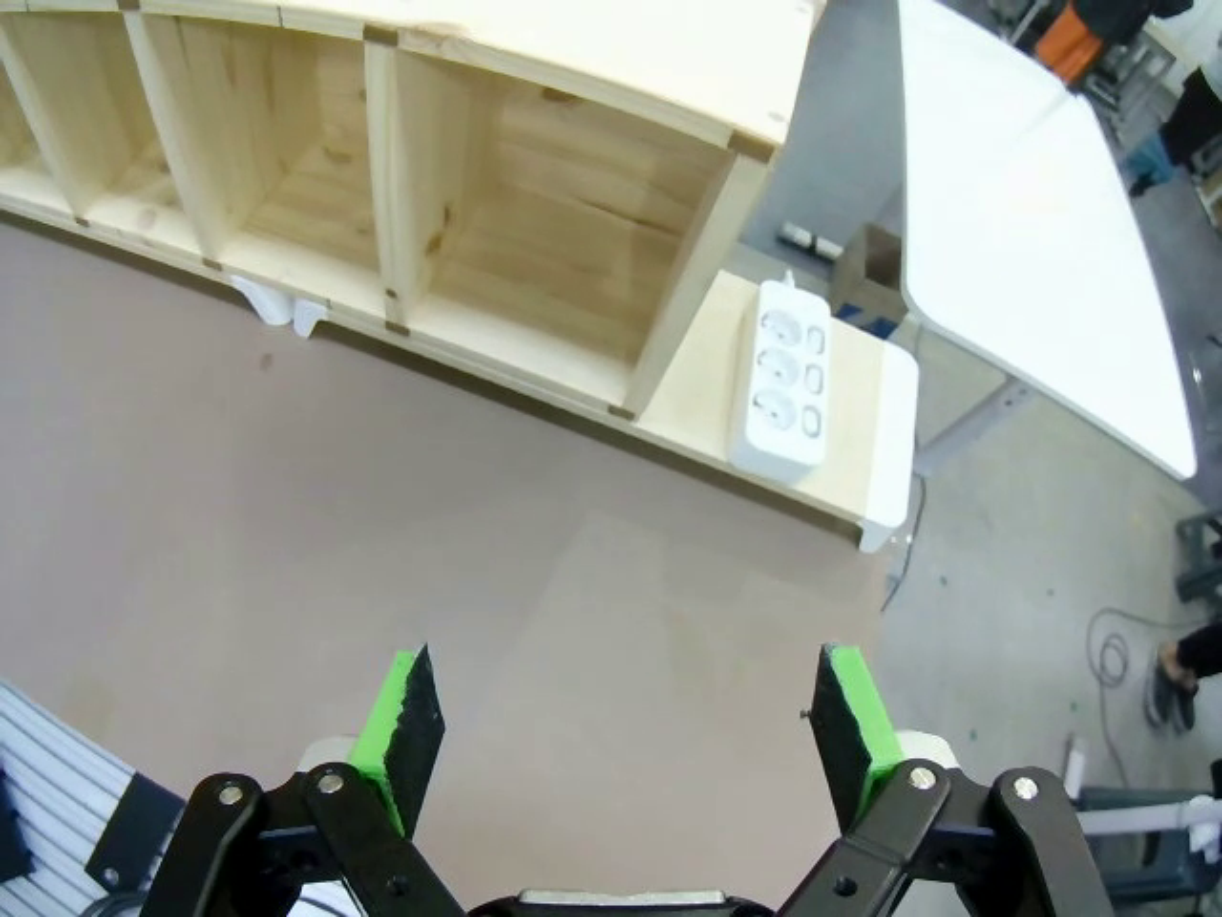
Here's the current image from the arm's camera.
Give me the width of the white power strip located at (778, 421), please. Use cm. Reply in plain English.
7.6 cm, roughly.

